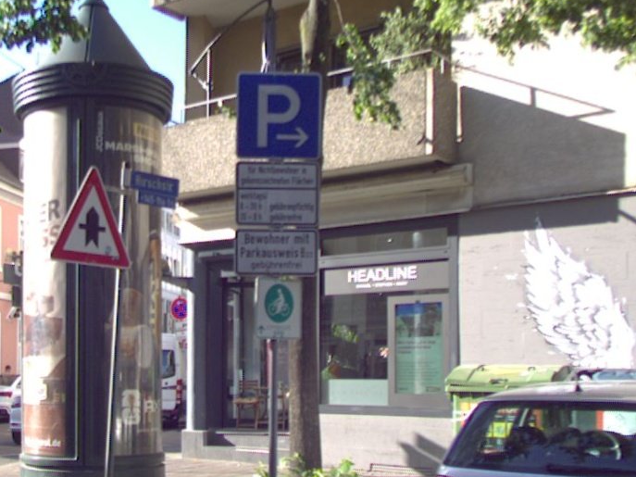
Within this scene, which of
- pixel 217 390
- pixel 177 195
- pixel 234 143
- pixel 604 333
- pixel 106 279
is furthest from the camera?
pixel 217 390

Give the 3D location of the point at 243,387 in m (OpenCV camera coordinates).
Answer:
(-1.56, 3.06, 19.49)

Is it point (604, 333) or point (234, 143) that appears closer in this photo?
point (234, 143)

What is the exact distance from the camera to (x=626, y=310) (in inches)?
456

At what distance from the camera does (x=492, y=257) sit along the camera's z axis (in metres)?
12.5

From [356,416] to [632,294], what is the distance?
3.83m

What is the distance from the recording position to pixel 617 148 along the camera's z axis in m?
11.9

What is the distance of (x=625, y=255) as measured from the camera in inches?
461

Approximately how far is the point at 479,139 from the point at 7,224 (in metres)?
25.5

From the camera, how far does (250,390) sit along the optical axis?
1654cm

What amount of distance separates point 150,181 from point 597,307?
21.1ft

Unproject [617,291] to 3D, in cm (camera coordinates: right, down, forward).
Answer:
(339, 64, 1165)

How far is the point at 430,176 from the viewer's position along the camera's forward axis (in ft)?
41.9

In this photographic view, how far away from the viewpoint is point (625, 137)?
11895mm

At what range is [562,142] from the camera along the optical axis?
1227 cm

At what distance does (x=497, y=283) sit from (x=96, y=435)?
5.84 meters

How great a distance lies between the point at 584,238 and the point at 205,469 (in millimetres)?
5869

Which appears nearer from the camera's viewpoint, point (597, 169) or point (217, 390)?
point (597, 169)

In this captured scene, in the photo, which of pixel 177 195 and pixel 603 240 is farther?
pixel 603 240

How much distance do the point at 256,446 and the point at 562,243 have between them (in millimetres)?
5327

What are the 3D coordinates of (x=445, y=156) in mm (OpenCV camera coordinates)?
(1547, -980, 12556)

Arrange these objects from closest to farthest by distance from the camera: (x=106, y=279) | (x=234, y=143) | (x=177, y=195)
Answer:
(x=234, y=143), (x=177, y=195), (x=106, y=279)

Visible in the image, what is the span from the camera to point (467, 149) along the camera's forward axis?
1284 centimetres
